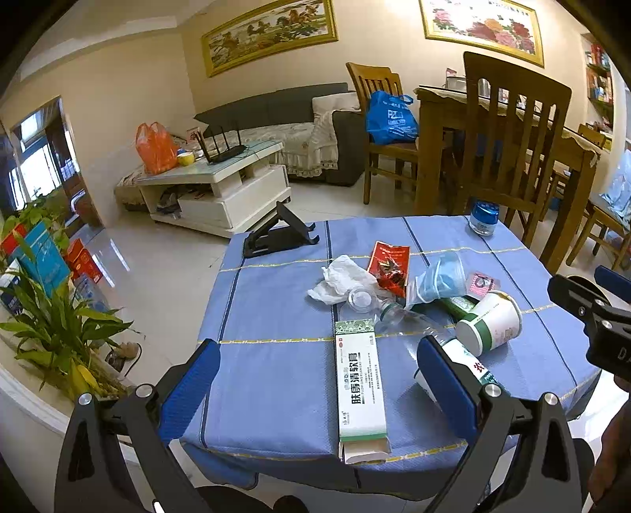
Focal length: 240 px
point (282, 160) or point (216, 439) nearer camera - Point (216, 439).
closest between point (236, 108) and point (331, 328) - Point (331, 328).
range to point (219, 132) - 250 centimetres.
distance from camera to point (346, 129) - 144 centimetres.
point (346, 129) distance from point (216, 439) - 172 centimetres.
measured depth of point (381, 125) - 113 centimetres.
